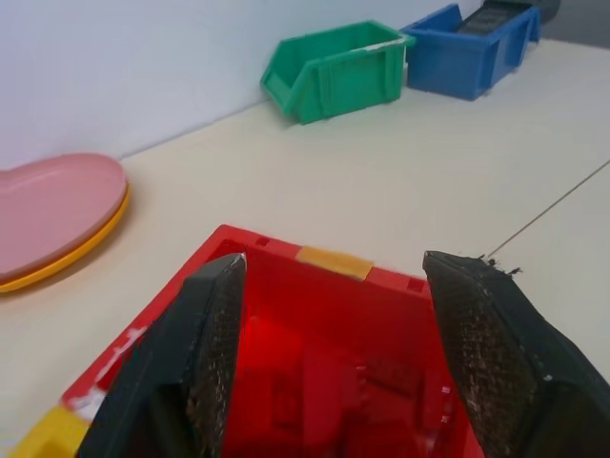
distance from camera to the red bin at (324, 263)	8 in
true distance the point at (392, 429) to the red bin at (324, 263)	4 in
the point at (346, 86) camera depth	20 in
